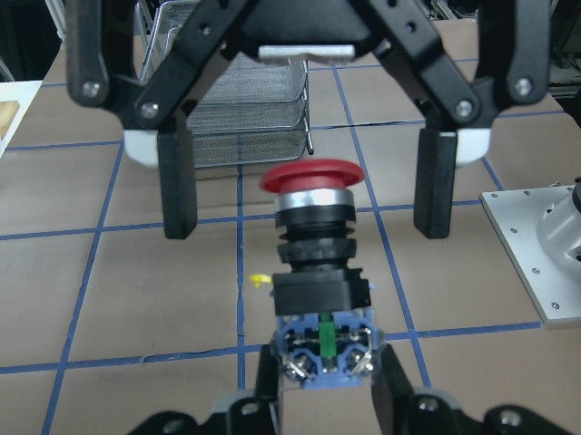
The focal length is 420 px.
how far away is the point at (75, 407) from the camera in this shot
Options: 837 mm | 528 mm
528 mm
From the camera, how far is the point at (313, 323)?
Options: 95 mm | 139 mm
139 mm
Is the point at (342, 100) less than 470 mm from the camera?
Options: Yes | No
No
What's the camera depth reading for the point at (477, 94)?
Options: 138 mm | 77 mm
138 mm
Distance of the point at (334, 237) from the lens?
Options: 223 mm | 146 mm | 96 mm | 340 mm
146 mm
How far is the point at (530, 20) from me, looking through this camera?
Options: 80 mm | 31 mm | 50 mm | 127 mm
127 mm
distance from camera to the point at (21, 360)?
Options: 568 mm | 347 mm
568 mm
